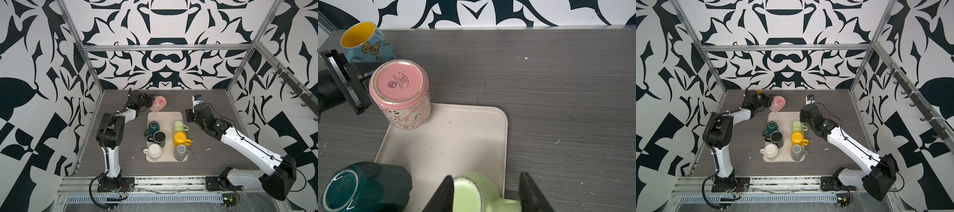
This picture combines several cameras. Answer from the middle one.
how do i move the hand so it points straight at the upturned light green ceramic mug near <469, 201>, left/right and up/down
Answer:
2.1 centimetres to the left and 12.2 centimetres down to line up with the upturned light green ceramic mug near <469, 201>.
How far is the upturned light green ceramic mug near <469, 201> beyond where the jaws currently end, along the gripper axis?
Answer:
About 5.9 centimetres, forward only.
